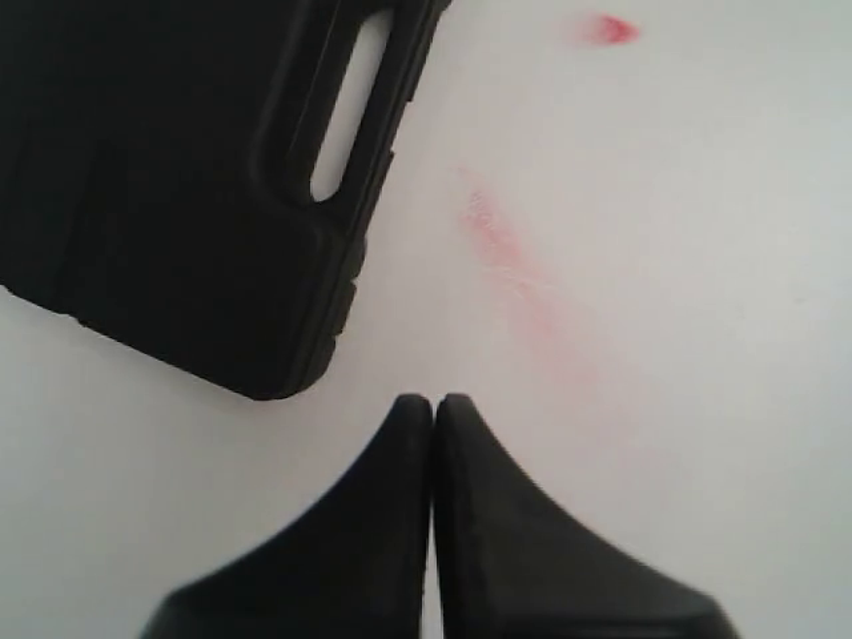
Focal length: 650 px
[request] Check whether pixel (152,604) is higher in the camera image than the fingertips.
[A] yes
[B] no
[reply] [B]
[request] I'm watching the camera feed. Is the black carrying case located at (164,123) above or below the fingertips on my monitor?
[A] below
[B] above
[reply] [B]
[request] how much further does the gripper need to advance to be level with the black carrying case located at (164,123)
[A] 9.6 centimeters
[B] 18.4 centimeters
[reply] [B]
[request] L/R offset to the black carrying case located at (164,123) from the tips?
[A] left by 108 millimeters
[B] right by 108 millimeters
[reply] [A]
